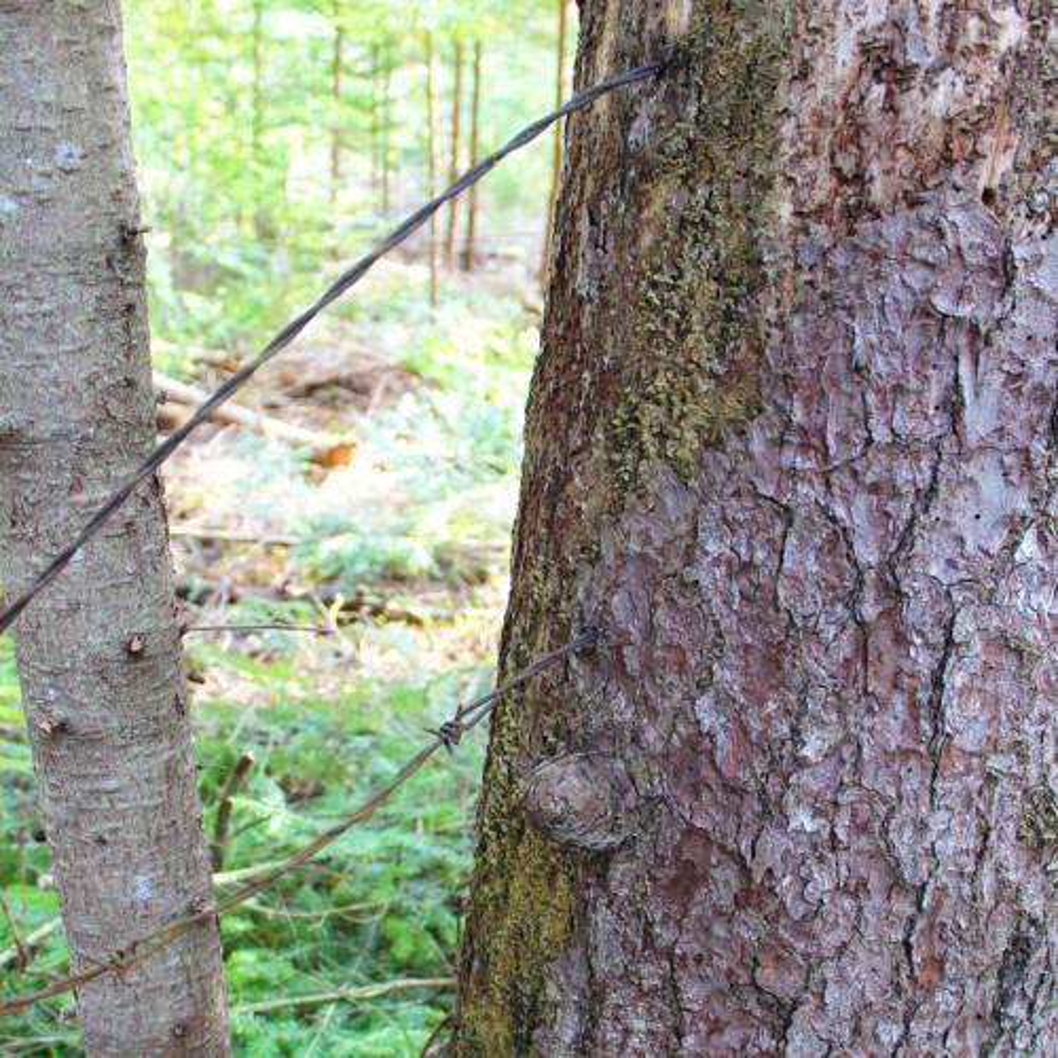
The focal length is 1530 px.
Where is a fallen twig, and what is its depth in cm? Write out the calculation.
Location: (345, 995)
Opposite edges: (233, 1010), (453, 980)
Apparent size = sqrt((453 - 233)**2 + (1010 - 980)**2) = 222 px
Physical size ~ 28.3 cm
Depth = focal length * physical size / apparent size = 1530 * 28.3 / 222 = 195.0 cm
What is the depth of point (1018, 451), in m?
1.23
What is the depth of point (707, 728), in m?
1.30
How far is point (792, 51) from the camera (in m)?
1.22
